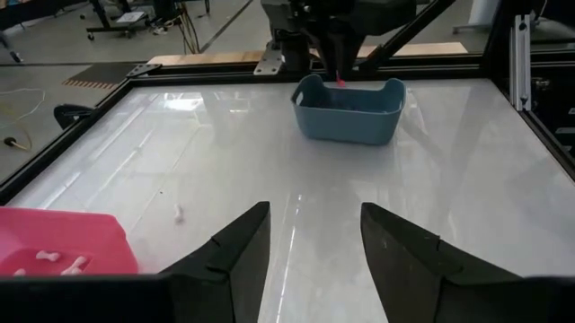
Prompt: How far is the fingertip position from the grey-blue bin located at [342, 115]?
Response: Approximately 29cm

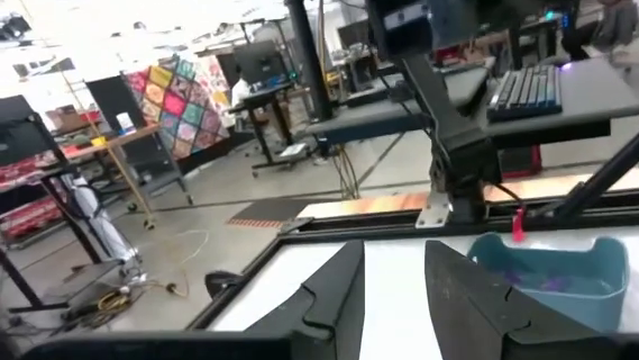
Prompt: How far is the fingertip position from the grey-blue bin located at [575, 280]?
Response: Approximately 38cm

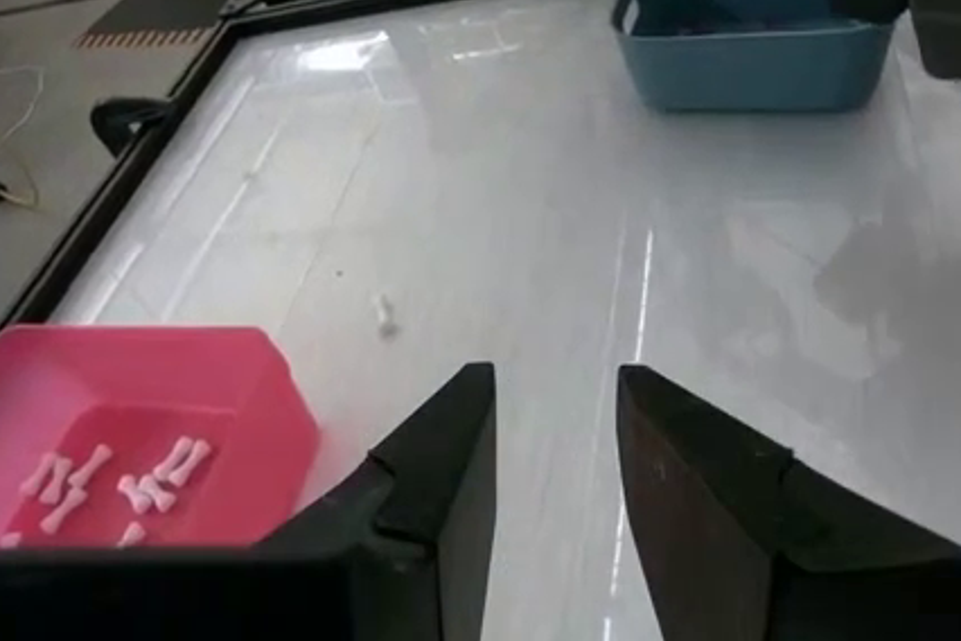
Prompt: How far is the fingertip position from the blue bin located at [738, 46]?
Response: Approximately 33cm

